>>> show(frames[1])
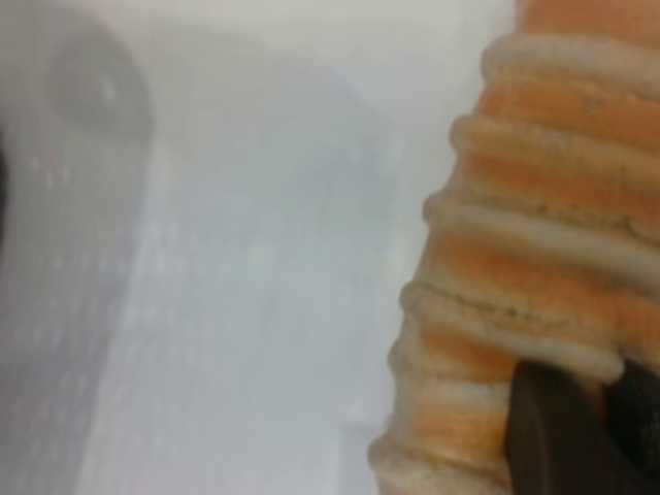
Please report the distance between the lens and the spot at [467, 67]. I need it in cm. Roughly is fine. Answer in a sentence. Looking through the camera, the spot at [467, 67] is about 15cm away.
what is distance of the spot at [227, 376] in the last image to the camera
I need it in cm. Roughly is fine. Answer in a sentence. The spot at [227, 376] in the last image sits 17cm from the camera.
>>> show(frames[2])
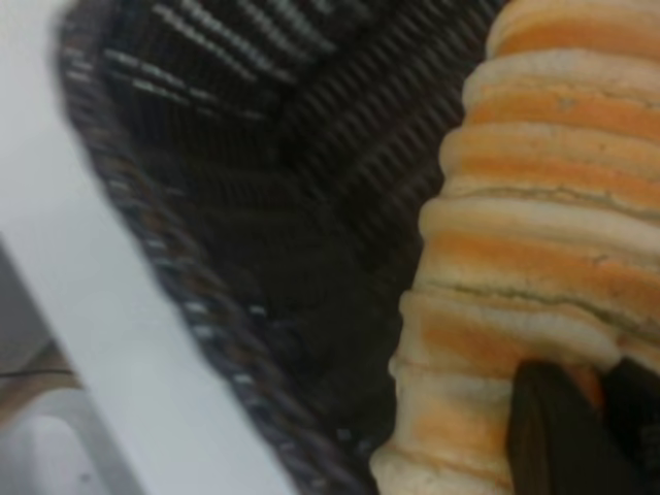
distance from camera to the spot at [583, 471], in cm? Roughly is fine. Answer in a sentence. The distance between the lens and the spot at [583, 471] is 9cm.
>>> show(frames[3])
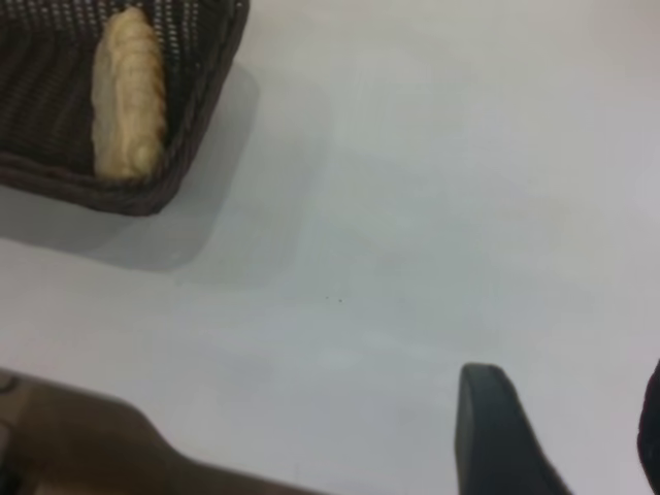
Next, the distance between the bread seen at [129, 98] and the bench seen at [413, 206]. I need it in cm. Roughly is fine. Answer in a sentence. The distance from the bread seen at [129, 98] to the bench seen at [413, 206] is 22cm.
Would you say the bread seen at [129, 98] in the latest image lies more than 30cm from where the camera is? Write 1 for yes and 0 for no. 1
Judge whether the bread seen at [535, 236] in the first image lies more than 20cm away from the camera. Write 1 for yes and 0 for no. 0
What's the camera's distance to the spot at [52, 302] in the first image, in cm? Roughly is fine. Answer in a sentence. The spot at [52, 302] in the first image lies at roughly 18cm from the camera.
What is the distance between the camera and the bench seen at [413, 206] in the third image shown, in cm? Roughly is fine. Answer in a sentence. In camera coordinates, the bench seen at [413, 206] in the third image shown has a depth of 49cm.
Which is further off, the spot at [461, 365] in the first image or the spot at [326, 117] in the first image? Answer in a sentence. Between the spot at [461, 365] in the first image and the spot at [326, 117] in the first image, the greater distance from the camera belongs to the spot at [326, 117] in the first image.
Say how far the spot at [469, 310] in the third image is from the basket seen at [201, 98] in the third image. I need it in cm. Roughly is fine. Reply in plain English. Straight-line distance, the spot at [469, 310] in the third image to the basket seen at [201, 98] in the third image: 24cm.
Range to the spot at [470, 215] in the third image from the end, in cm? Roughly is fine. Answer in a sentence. From where the picture was taken, the spot at [470, 215] in the third image from the end is about 13cm away.
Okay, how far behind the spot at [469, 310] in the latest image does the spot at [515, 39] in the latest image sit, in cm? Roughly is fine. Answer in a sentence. How much farther the spot at [515, 39] in the latest image is than the spot at [469, 310] in the latest image from the camera: 12cm.
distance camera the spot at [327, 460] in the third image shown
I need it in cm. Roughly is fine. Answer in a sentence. The photo places the spot at [327, 460] in the third image shown at a depth of 40cm.
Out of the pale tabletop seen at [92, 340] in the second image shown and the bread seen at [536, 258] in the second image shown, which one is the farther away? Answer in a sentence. Between the bread seen at [536, 258] in the second image shown and the pale tabletop seen at [92, 340] in the second image shown, the one that lies farther from the camera is the pale tabletop.
